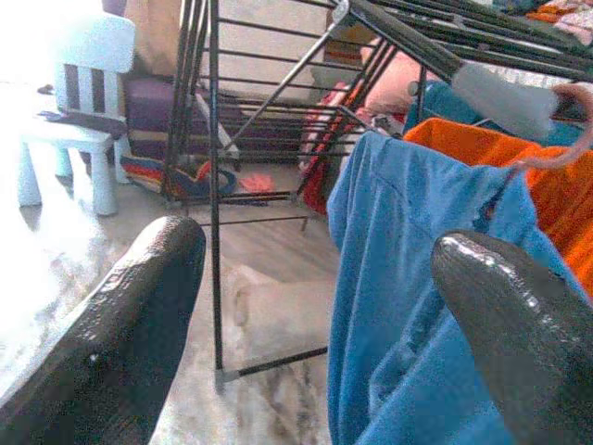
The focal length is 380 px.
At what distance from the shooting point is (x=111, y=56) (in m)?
1.203

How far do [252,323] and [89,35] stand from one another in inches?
40.07

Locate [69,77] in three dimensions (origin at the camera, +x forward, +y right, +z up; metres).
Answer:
(1.227, -0.760, 0.476)

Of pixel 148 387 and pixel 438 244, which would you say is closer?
pixel 148 387

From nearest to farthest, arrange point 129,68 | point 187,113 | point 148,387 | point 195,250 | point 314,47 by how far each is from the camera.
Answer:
1. point 148,387
2. point 195,250
3. point 314,47
4. point 187,113
5. point 129,68

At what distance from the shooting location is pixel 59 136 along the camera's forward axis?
1.108 metres

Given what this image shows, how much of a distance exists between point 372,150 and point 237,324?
72.2cm

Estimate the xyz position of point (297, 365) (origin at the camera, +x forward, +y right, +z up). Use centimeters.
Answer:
(94.2, -0.8, -36.0)

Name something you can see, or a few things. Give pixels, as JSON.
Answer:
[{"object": "blue garment", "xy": [399, 277]}]

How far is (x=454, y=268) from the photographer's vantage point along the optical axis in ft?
0.302

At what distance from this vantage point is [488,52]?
0.458 m

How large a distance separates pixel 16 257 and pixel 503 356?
1280 mm

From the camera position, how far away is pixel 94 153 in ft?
3.778

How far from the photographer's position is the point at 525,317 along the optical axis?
6.8 cm

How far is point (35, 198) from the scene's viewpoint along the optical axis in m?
1.218

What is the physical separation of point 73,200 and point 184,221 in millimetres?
1413

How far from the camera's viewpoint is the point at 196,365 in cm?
89.0

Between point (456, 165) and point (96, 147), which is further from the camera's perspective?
point (96, 147)
